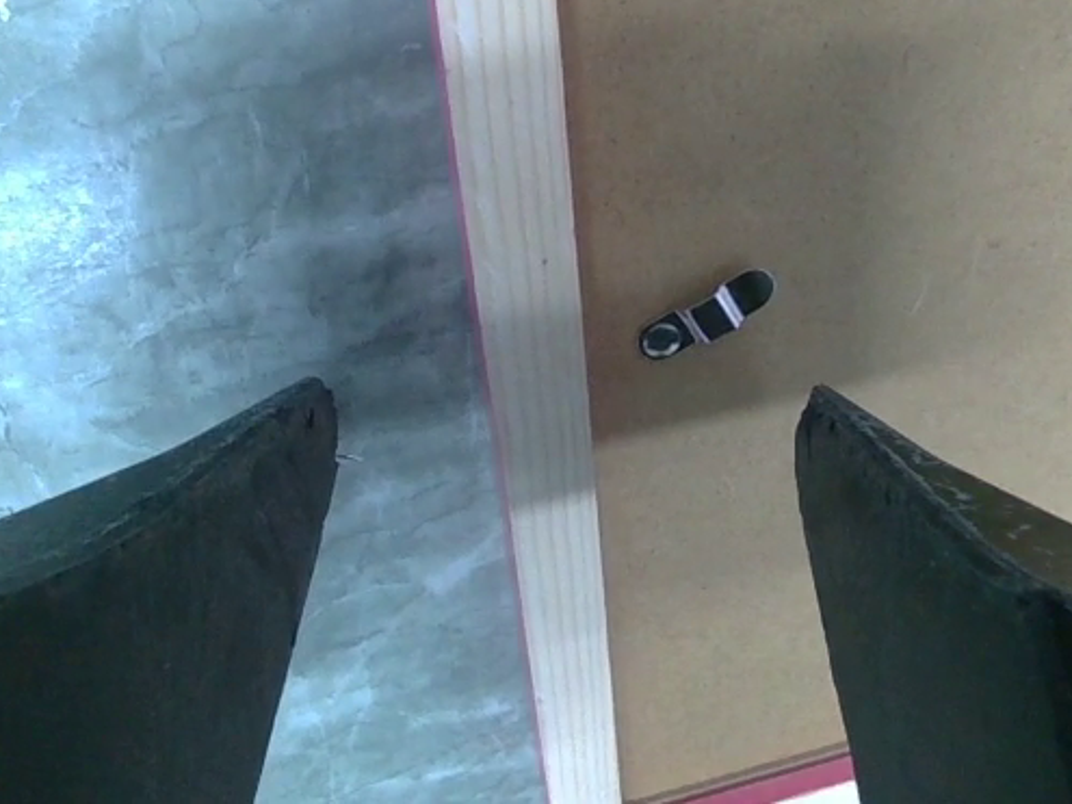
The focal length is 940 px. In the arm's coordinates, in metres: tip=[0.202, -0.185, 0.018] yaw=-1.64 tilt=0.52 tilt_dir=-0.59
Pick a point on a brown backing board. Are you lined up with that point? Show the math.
Brown backing board: at (1047, 35)
Spot straight below the gripper: (558, 388)
Gap right in the image ≈ 0.077 m
Gap up in the image ≈ 0.054 m
Image right, in the arm's axes = (cos(yaw), sin(yaw)) = (cos(-1.64), sin(-1.64)) = (-0.069, -0.998)
Image up, in the arm's axes = (-sin(yaw), cos(yaw)) = (0.998, -0.069)
Move = gap right × image right + gap up × image up = 0.077 × (-0.069, -0.998) + 0.054 × (0.998, -0.069) = (0.049, -0.081) m
Goal = tip + move = (0.202, -0.185) + (0.049, -0.081) = (0.251, -0.266) m
Length of the move = √(0.049² + (-0.081)²) = 0.095 m
Lined up (within 0.02 m)? 0.095 ≥ 0.02, so no
